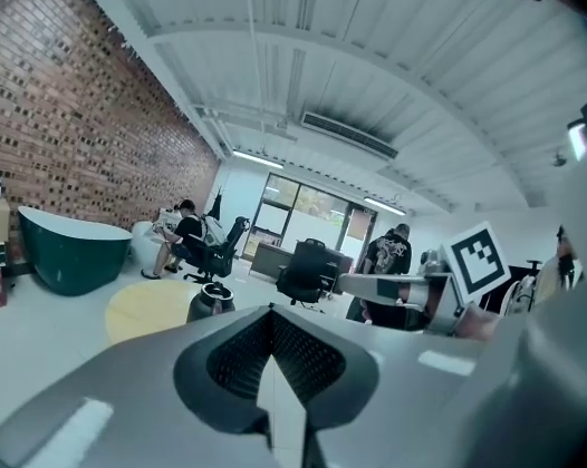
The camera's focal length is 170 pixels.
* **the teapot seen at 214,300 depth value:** 0.39 m
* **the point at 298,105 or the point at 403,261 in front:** the point at 403,261
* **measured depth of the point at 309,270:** 2.37 m
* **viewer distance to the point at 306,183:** 4.76 m
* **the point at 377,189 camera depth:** 4.25 m
